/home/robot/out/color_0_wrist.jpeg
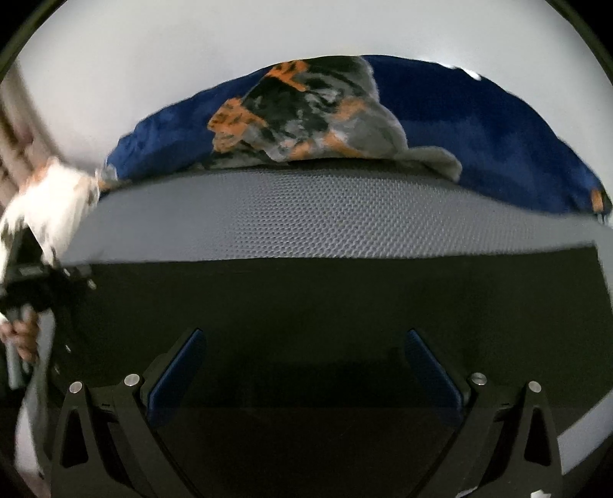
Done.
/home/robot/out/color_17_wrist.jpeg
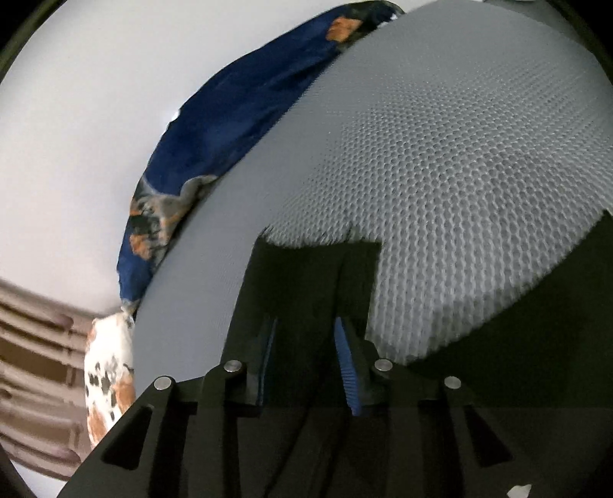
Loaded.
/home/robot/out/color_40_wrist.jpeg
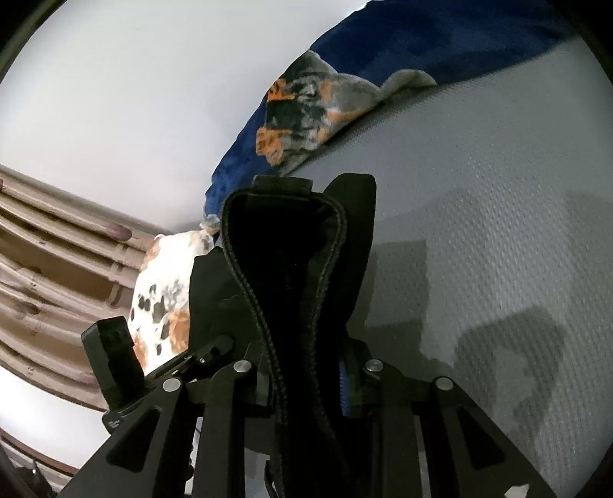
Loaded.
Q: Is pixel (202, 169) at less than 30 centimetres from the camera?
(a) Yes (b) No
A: (b) No
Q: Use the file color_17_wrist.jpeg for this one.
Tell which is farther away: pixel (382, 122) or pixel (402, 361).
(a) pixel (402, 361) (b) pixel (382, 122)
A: (b) pixel (382, 122)
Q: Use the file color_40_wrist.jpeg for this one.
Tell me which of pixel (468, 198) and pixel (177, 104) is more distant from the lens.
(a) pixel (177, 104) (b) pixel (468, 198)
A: (a) pixel (177, 104)
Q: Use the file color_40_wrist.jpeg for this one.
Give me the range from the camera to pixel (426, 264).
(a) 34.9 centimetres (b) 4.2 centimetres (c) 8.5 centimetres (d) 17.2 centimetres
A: (d) 17.2 centimetres
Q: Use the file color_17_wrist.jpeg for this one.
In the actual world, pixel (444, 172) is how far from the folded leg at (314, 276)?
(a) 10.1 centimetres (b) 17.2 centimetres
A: (a) 10.1 centimetres
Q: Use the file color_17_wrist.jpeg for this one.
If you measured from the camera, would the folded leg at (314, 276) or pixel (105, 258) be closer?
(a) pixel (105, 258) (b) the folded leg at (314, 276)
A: (b) the folded leg at (314, 276)
